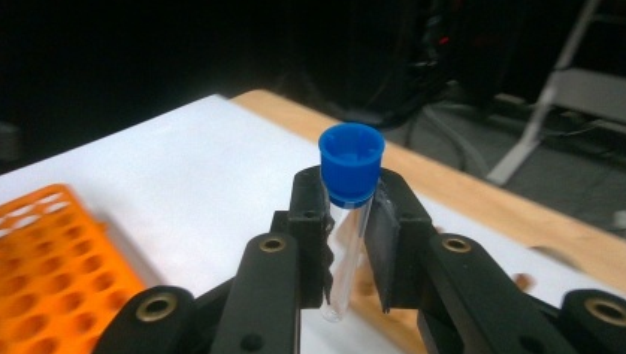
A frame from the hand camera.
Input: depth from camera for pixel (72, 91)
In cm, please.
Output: 84.8 cm
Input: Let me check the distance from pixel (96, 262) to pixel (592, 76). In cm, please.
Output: 167.1 cm
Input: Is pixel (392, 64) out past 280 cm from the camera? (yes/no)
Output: No
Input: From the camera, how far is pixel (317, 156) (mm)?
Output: 437 mm
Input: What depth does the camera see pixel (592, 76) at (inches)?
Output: 49.4 in
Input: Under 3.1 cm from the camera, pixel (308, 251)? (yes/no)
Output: No
